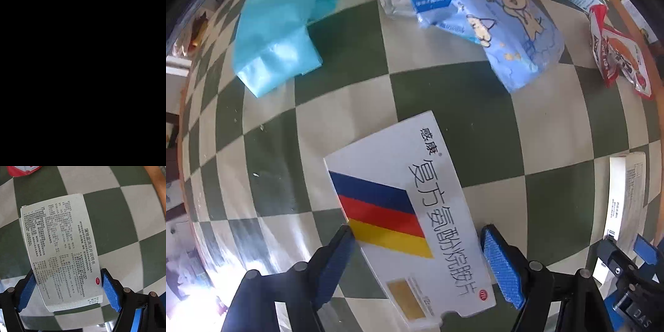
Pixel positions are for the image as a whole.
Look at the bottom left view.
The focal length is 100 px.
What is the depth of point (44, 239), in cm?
11.0
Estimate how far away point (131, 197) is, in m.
0.115
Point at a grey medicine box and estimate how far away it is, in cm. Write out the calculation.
Pixel: (61, 246)
Edges: (30, 261), (95, 246)
Apparent size = sqrt((95 - 30)^2 + (261 - 246)^2) = 67 px
True size: about 7.9 cm
Distance = focal length * true size / apparent size = 100 * 7.9 / 67 = 11.8 cm
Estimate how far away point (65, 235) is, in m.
0.111
